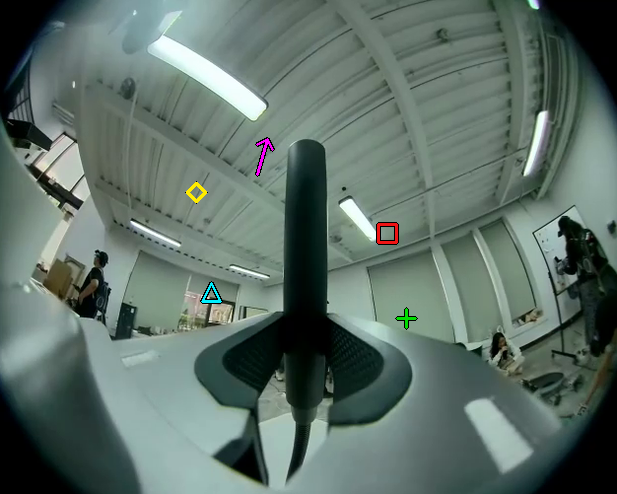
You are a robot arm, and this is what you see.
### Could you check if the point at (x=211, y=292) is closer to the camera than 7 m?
Yes.

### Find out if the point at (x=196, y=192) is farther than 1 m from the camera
Yes.

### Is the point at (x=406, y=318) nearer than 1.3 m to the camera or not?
No.

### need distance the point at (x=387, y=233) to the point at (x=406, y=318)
The point at (x=406, y=318) lies at a distance from the point at (x=387, y=233) of about 2.05 m.

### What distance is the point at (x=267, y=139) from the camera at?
Seen from the camera, the point at (x=267, y=139) lies at a depth of 1.47 m.

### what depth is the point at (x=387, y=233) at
The point at (x=387, y=233) lies at roughly 3.11 m from the camera.

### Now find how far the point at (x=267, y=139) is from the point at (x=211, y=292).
distance from the point at (x=211, y=292) to the point at (x=267, y=139) is roughly 5.13 m

